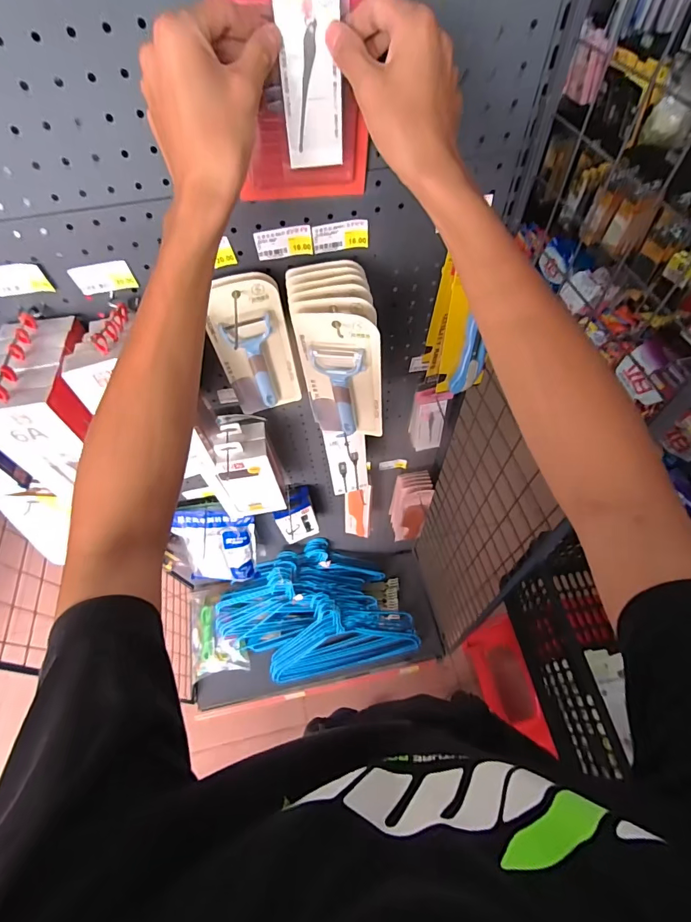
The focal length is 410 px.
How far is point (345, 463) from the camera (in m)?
0.691
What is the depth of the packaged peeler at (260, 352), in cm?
52.3
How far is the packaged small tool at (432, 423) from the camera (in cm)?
68.9
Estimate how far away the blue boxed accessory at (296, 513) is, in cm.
92.6
